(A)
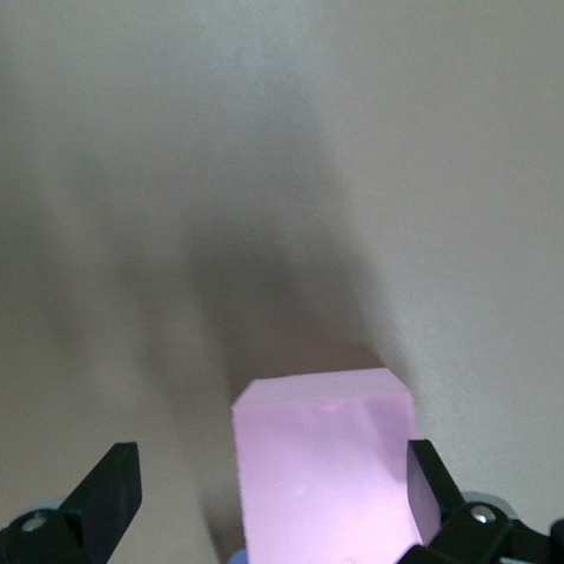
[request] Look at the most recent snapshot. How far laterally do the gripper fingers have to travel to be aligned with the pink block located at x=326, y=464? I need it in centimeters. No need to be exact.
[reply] 2 cm right
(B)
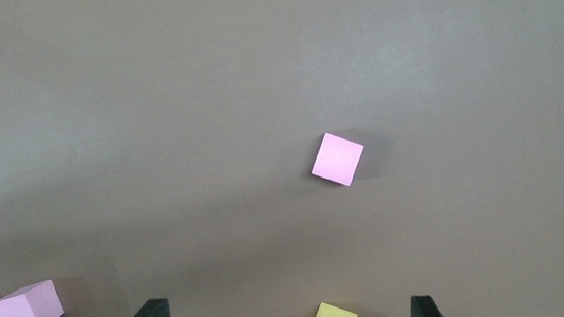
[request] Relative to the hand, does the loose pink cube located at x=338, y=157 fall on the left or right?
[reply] right
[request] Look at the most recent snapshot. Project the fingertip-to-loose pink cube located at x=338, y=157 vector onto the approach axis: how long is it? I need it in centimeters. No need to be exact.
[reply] 43 cm
